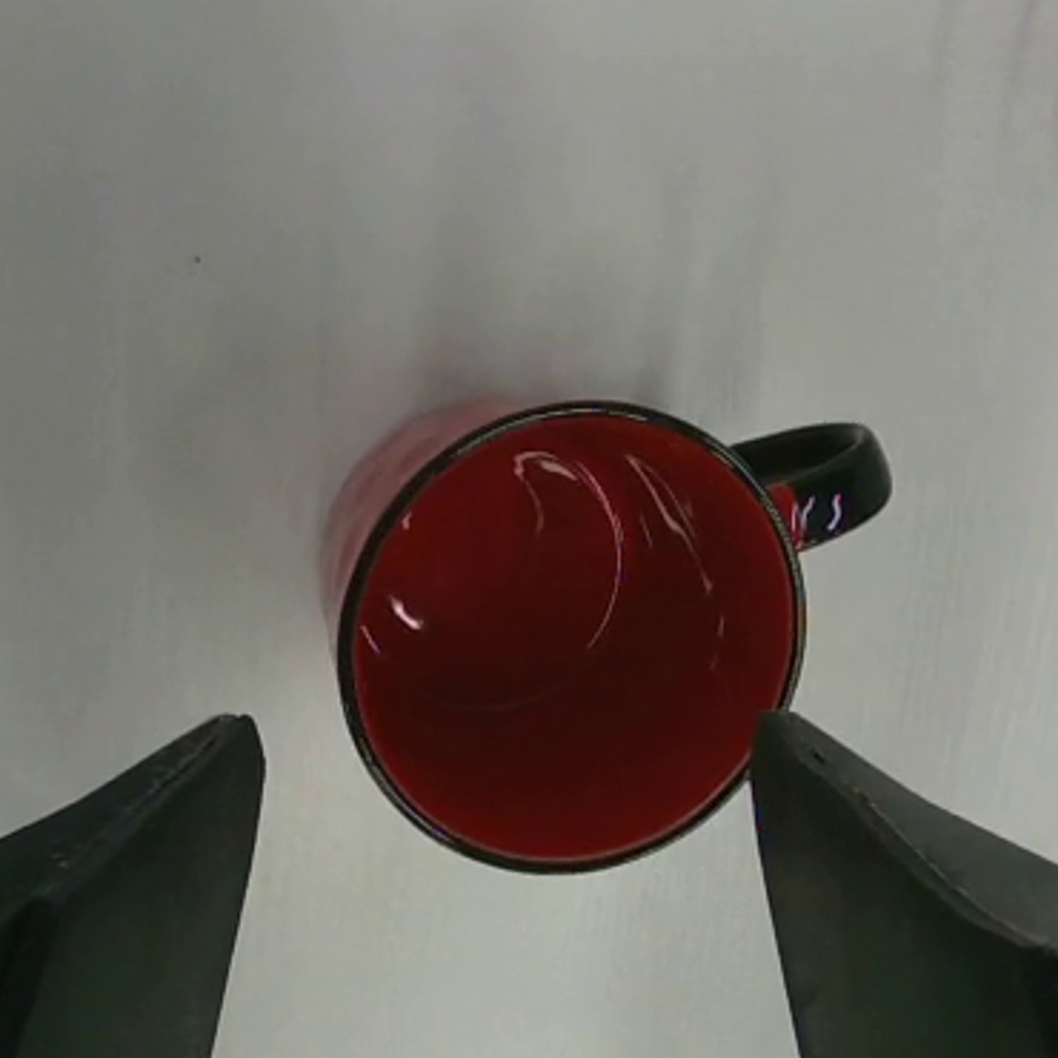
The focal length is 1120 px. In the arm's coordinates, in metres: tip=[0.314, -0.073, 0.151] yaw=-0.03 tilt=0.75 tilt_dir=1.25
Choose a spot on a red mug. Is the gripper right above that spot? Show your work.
Red mug: pixel (567, 590)
Spot straight below the gripper: (380, 605)
Error right in the picture ≈ 0.047 m
Error up in the picture ≈ 0.002 m
Picture right, in the arm's axes = (cos(yaw), sin(yaw)) = (cos(-0.03), sin(-0.03)) = (1.000, -0.030)
Picture up, in the arm's axes = (-sin(yaw), cos(yaw)) = (0.030, 1.000)
Move = error right · picture right + error up · picture up = 0.047 · (1.000, -0.030) + 0.002 · (0.030, 1.000) = (0.047, 0.001) m
Target = tip + move = (0.314, -0.073) + (0.047, 0.001) = (0.361, -0.072) m
Length of the move = √(0.047² + 0.001²) = 0.047 m
Lined up (within 0.02 m)? 0.047 ≥ 0.02, so no
